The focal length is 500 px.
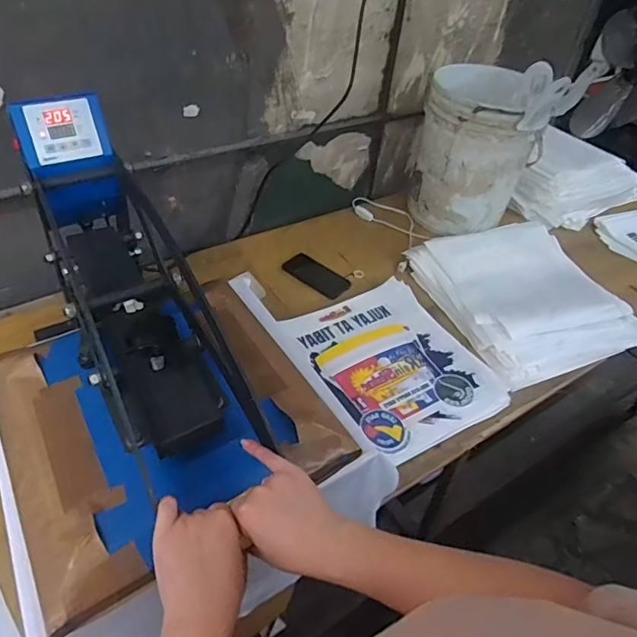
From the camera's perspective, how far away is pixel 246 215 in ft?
4.32

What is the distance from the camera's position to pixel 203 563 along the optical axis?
0.44 meters

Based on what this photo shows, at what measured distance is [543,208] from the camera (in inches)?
58.54

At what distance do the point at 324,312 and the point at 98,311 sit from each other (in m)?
0.53

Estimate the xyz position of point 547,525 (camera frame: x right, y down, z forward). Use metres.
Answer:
(0.731, 0.653, 1.706)

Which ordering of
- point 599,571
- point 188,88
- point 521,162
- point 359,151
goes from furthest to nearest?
point 599,571, point 359,151, point 521,162, point 188,88

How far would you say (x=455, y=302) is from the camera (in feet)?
3.80

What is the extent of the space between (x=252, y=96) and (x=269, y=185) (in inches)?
9.87

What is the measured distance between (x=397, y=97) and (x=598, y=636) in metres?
1.32

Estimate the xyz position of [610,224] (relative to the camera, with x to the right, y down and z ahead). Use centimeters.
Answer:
(86.7, -28.6, 151.3)

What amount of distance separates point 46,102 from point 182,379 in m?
0.48

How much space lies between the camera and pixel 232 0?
0.94 metres

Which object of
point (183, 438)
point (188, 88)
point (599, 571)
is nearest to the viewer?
point (183, 438)

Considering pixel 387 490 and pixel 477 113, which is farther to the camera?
pixel 477 113

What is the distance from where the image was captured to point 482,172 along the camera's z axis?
4.087 feet

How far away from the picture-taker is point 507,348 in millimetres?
1058

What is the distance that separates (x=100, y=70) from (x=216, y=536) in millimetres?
857

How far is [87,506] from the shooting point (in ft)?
1.85

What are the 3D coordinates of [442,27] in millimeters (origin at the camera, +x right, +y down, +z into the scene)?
(331, -777, 1287)

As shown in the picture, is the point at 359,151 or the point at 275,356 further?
the point at 359,151

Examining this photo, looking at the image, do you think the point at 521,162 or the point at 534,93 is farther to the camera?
the point at 521,162

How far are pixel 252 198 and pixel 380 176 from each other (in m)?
0.46

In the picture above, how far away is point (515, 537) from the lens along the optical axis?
162.2 cm
